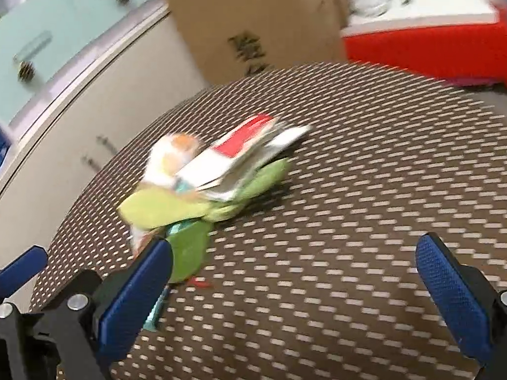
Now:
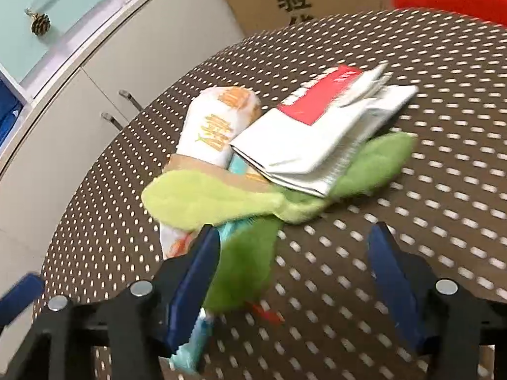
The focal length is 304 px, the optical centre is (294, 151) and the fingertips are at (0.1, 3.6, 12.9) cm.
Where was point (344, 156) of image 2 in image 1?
[244, 176]
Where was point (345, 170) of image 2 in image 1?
[245, 185]
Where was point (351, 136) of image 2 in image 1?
[249, 164]
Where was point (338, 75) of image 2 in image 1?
[254, 122]
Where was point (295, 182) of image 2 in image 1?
[212, 194]
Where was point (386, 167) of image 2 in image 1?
[268, 182]
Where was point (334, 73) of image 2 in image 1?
[252, 121]
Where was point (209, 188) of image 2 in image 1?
[163, 201]
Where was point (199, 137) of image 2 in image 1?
[158, 169]
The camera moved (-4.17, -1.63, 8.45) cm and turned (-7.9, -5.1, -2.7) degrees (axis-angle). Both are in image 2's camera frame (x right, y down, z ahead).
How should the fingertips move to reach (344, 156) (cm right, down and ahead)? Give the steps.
Match in image 1: (244, 176)
Lens distortion: small
With the camera's turn undone = (244, 176) rotated by (7.9, 5.1, 2.7) degrees = (271, 132)
Parallax in x = 271 - 344 = -73 px
Pixels from centre = 271 - 294 = -23 px
Depth = (focal length × move right - pixels from centre × move ahead) / parallax = (304 × (-4.17) - (-23) × 8.45) / (-73) = (-1267.68 - (-194.35)) / (-73) = -1073.33 / (-73) = 14.7 cm
Right of the camera = (x - centre x) × depth / focal length = (344 - 294) × 14.7 / 304 = 2.4 cm
Down from the camera = (y - centre y) × depth / focal length = (156 - 151) × 14.7 / 304 = 0.2 cm
Offset = (right, down, depth) - fingertips = (2.4, 0.2, 14.7) - (0.1, 3.6, 12.9) = (2.3, -3.4, 1.8) cm
Between the fingers? no
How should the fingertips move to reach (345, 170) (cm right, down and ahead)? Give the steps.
Match in image 1: (245, 185)
Lens distortion: small
With the camera's turn undone = (245, 185) rotated by (7.9, 5.1, 2.7) degrees = (272, 141)
Parallax in x = 272 - 345 = -73 px
Pixels from centre = 272 - 294 = -22 px
Depth = (focal length × move right - pixels from centre × move ahead) / parallax = (304 × (-4.17) - (-22) × 8.45) / (-73) = (-1267.68 - (-185.9)) / (-73) = -1081.78 / (-73) = 14.8 cm
Right of the camera = (x - centre x) × depth / focal length = (345 - 294) × 14.8 / 304 = 2.5 cm
Down from the camera = (y - centre y) × depth / focal length = (170 - 151) × 14.8 / 304 = 0.9 cm
Offset = (right, down, depth) - fingertips = (2.5, 0.9, 14.8) - (0.1, 3.6, 12.9) = (2.4, -2.7, 1.9) cm
Between the fingers? no
